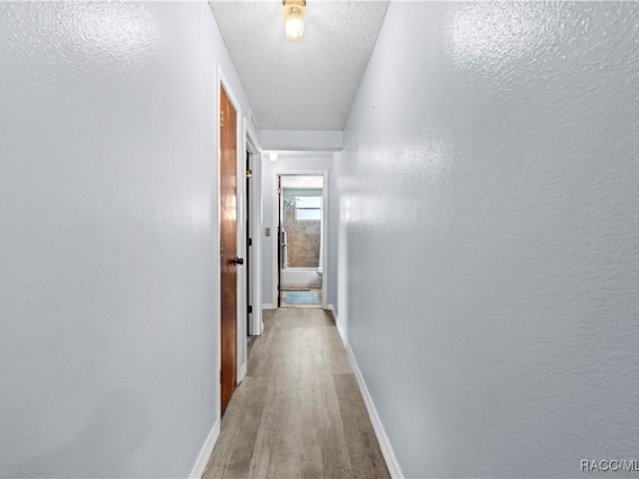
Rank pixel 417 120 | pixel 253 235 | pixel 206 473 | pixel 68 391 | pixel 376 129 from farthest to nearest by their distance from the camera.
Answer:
pixel 253 235, pixel 376 129, pixel 206 473, pixel 417 120, pixel 68 391

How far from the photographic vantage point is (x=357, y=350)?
3.00m

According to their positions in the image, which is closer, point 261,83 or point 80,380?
point 80,380

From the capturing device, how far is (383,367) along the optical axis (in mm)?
2025

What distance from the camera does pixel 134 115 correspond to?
103cm

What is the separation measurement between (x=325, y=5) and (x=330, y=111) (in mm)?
1643

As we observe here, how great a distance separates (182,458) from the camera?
4.86ft

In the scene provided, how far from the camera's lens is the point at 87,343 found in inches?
31.4

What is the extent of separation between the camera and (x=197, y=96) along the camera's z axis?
1676 millimetres

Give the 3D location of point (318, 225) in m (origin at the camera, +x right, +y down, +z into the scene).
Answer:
(-0.03, -0.35, 8.82)

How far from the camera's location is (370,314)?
7.90ft

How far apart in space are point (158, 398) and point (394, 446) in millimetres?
1179

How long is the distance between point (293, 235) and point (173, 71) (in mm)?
7440

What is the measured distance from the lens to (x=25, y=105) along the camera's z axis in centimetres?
63

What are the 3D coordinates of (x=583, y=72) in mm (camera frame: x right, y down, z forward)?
(429, -272, 590)

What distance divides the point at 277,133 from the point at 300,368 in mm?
2624

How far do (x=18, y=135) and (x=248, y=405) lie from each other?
230 centimetres

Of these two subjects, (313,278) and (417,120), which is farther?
(313,278)

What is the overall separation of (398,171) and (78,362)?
1426mm

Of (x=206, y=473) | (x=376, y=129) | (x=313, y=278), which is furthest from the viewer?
(x=313, y=278)

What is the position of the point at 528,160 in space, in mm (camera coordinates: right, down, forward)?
(420, -160, 725)

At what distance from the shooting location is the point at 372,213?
7.58 ft

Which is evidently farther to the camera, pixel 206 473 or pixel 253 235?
pixel 253 235
